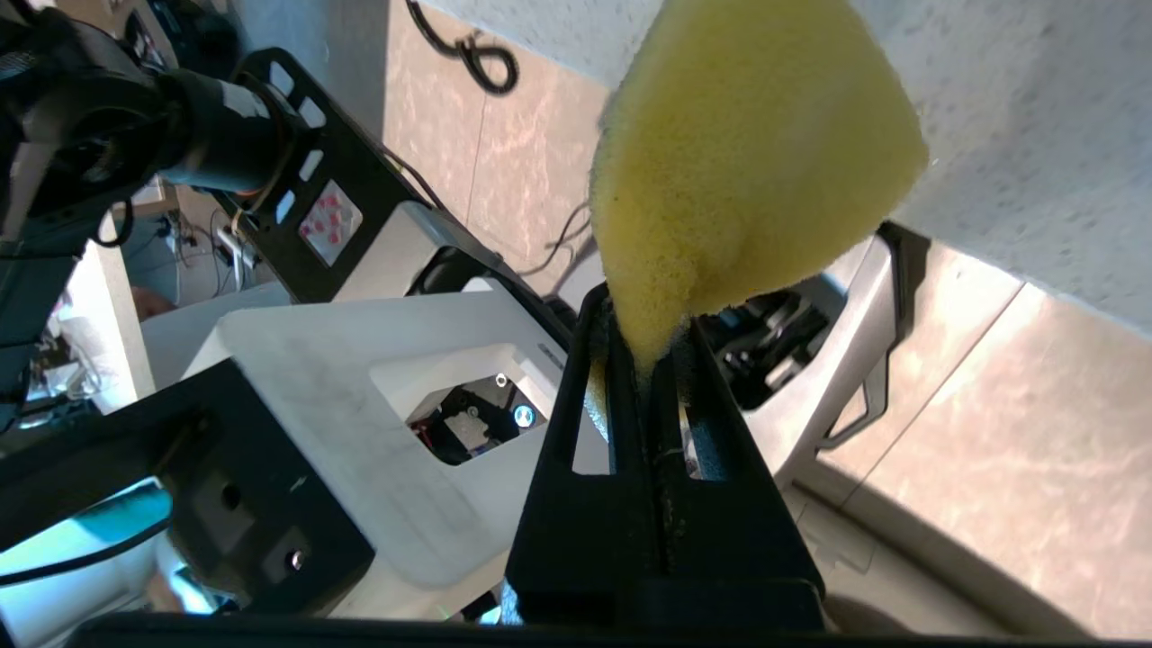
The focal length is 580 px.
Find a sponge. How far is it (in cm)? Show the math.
Position in the image: (747, 163)
Edges: (593, 233), (879, 47)
Size in pixels = sqrt((879 - 593)^2 + (233 - 47)^2) = 341 px
True size ≈ 6.2 cm
Distance from the camera = focal length * true size / size in pixels = 580 * 6.2 / 341 = 10.5 cm
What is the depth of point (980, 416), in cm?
110.3
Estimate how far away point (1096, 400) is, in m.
0.992
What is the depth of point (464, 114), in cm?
163.5
